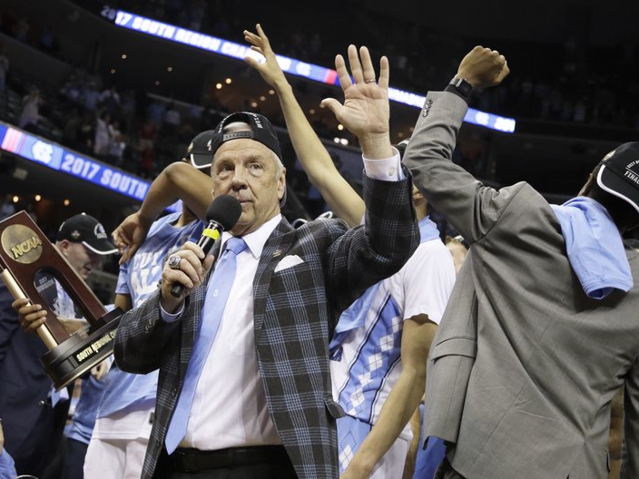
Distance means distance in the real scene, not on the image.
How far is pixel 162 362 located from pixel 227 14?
83.5 ft

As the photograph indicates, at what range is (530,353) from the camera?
2375 millimetres

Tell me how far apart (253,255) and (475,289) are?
639 millimetres

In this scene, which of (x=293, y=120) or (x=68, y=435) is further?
(x=68, y=435)

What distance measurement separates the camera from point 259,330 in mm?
2309

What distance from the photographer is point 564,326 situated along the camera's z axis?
2.40 meters

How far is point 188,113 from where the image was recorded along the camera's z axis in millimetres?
25387

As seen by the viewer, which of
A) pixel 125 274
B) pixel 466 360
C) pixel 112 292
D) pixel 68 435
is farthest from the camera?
pixel 112 292

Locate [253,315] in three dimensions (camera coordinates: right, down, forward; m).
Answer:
(-0.17, 0.20, 2.35)

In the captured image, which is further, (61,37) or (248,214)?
(61,37)

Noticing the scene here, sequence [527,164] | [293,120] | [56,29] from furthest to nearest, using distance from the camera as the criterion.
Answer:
[527,164]
[56,29]
[293,120]

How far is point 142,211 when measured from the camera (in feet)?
11.8

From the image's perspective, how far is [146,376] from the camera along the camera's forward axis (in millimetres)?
3572

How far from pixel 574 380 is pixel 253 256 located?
0.95 m

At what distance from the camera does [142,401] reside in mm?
3498

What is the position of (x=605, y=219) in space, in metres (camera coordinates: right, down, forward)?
(0.82, -0.06, 2.55)

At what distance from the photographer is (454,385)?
2393 mm

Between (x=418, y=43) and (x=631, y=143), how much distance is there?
2769 centimetres

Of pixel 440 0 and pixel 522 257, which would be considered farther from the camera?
pixel 440 0

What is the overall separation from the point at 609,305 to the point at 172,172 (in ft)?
5.46

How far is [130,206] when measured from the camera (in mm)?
23015

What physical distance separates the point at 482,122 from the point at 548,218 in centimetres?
2476

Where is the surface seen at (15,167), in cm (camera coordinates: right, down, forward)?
(-693, -165, 2026)
